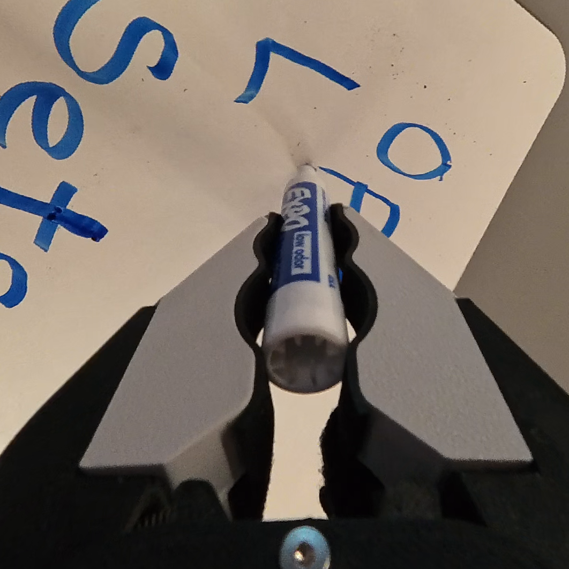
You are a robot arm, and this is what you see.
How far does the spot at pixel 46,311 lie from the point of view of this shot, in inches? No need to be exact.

Roughly 7 inches from the viewpoint.

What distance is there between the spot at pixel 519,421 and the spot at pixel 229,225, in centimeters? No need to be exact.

Looks like 14 centimeters.

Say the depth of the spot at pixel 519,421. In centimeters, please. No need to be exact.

Estimated at 7 centimeters.

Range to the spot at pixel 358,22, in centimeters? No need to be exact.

Close to 17 centimeters.

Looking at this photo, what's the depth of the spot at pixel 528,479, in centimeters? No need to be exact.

Around 6 centimeters.

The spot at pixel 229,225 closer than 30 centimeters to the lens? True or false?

True

